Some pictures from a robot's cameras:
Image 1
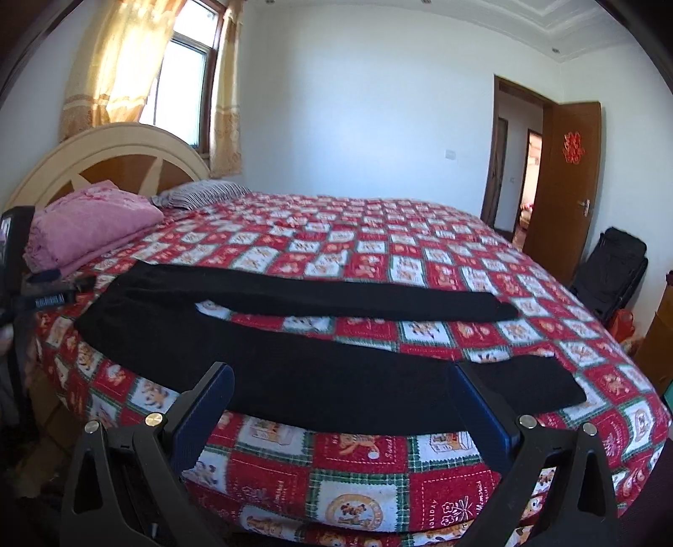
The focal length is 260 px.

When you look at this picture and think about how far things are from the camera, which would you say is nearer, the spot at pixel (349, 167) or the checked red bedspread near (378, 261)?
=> The checked red bedspread near (378, 261).
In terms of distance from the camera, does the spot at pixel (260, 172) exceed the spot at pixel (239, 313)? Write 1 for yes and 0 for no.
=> 1
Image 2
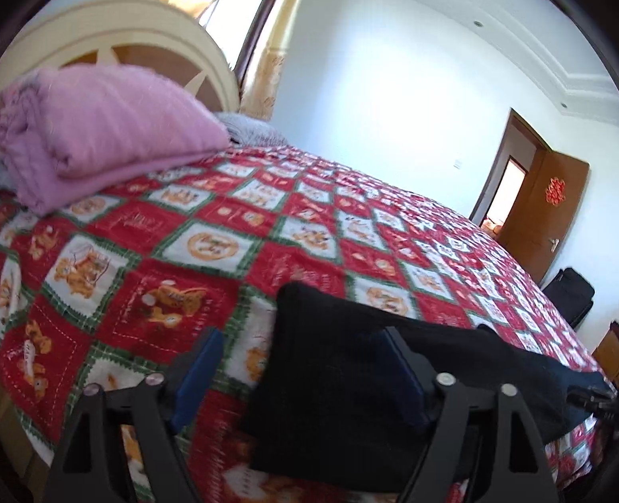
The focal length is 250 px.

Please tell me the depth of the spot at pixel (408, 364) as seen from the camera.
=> 8.0cm.
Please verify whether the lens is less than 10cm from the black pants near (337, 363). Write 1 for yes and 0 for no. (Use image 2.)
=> 0
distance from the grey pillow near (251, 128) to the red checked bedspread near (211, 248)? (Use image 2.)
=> 98.8cm.
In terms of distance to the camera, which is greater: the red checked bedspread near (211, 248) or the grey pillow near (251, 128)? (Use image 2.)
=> The grey pillow.
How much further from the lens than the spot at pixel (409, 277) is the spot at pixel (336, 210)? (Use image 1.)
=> 59.8cm.
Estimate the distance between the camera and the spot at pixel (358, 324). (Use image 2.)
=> 17.4cm.
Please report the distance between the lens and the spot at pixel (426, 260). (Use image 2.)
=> 42.0cm.
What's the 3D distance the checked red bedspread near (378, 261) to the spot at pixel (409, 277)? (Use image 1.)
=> 9.6cm.
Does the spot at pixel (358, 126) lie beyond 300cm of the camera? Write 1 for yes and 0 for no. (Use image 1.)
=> 0
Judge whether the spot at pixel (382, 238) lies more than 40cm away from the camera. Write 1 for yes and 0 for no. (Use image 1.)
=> 1
